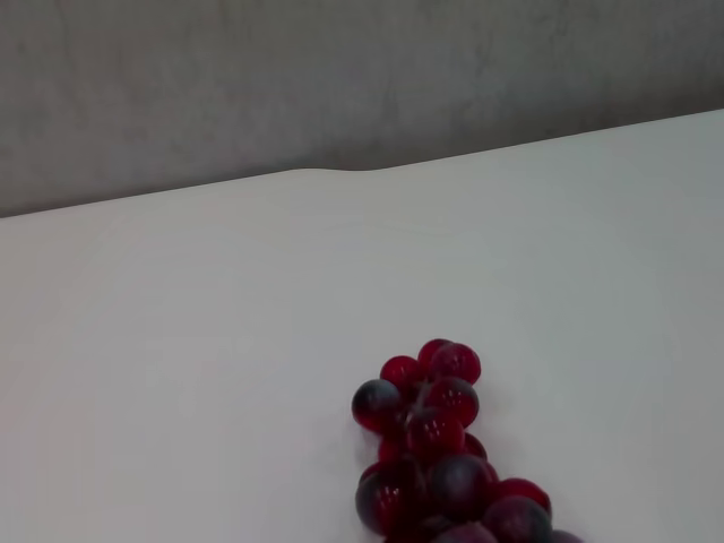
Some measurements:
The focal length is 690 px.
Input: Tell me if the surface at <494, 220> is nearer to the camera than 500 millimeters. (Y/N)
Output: Y
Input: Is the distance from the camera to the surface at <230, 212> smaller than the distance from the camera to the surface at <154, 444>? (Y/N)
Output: N
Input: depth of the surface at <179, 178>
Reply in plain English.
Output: Roughly 456 millimeters from the viewpoint.
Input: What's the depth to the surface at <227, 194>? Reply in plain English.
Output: Around 445 millimeters.
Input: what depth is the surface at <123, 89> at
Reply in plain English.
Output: I'd estimate 418 millimeters.
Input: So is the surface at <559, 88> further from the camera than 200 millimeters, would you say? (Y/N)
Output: Y
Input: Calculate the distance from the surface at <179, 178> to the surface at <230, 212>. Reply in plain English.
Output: Close to 54 millimeters.
